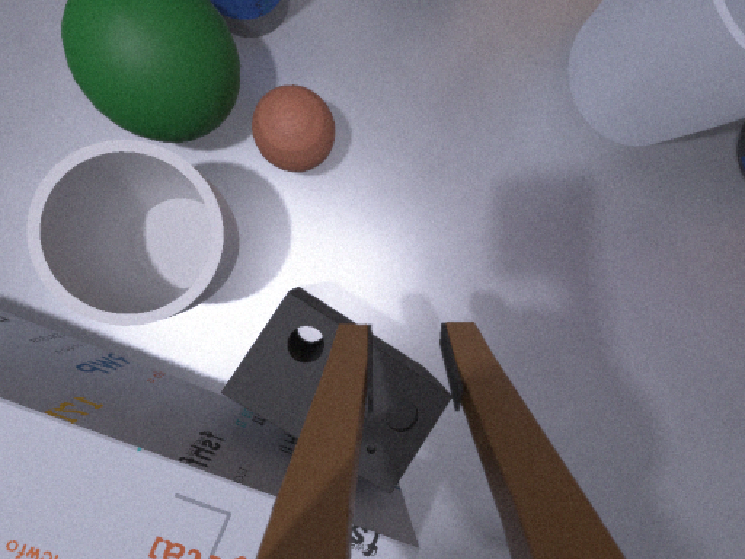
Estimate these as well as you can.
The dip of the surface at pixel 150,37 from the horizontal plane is 23°.
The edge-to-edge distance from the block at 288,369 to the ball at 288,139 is 57 millimeters.
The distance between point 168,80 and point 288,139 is 49 millimeters.
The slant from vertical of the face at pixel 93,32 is 68°.
